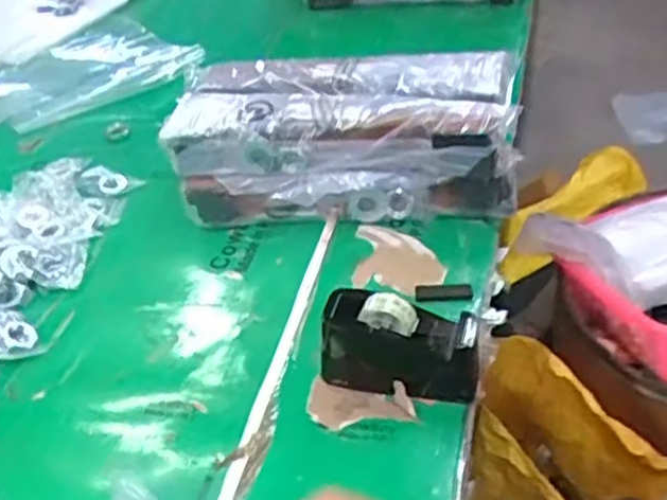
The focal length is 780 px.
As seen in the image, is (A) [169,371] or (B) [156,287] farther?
(B) [156,287]

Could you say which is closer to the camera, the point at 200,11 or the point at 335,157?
the point at 335,157

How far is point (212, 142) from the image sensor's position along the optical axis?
70.5 centimetres

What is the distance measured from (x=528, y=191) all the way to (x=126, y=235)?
66.7 centimetres

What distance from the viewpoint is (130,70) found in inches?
38.44

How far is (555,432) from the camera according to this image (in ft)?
2.769

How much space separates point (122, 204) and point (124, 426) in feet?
0.911

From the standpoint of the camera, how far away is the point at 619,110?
179.8cm

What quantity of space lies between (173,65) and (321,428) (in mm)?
568

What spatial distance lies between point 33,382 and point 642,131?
1.575 metres

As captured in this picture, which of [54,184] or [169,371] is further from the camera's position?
[54,184]

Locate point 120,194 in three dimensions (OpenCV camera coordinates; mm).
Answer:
(-216, -56, 796)

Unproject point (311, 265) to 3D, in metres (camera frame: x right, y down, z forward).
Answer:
(-0.020, 0.014, 0.696)

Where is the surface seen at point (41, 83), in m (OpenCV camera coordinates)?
(-0.370, -0.212, 0.995)

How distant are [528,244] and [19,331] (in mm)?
506

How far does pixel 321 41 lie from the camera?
111.9cm

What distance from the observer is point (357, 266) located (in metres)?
0.696

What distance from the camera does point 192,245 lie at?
734 millimetres

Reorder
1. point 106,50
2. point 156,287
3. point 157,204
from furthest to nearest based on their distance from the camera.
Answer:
point 106,50 > point 157,204 > point 156,287

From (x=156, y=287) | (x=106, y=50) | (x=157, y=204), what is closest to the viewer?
(x=156, y=287)

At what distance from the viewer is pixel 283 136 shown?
0.702 m

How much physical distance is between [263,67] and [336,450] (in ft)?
1.359

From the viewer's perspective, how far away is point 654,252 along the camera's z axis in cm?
82.5
